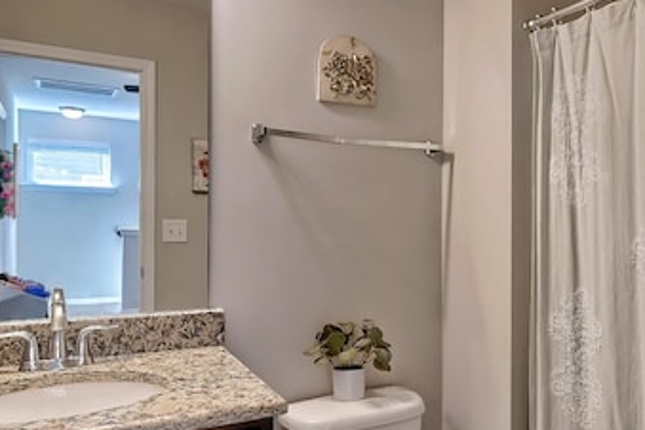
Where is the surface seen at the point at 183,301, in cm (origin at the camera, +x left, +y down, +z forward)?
(37, 23, 169)

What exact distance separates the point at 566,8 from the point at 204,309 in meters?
1.33

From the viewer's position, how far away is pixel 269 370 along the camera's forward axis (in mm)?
1779

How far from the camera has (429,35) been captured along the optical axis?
1.98 m

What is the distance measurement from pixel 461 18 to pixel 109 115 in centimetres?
113

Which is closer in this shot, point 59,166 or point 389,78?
point 59,166

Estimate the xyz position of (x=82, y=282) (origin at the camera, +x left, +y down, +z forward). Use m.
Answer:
(0.60, 0.17, 1.62)

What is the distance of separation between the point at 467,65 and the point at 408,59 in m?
0.20

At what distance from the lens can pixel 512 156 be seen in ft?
5.55

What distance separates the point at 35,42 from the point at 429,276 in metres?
1.32

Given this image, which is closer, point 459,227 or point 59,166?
point 59,166

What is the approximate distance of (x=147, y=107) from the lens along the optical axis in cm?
168

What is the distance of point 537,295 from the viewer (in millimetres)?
1633

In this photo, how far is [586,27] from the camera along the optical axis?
147 cm

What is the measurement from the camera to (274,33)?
177cm

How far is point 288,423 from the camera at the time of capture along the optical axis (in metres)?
1.63

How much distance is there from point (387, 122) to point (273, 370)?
0.86 m

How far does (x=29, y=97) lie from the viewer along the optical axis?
5.28ft

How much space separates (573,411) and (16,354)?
1.41 m

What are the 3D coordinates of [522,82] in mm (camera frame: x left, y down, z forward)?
(-611, -405, 1699)
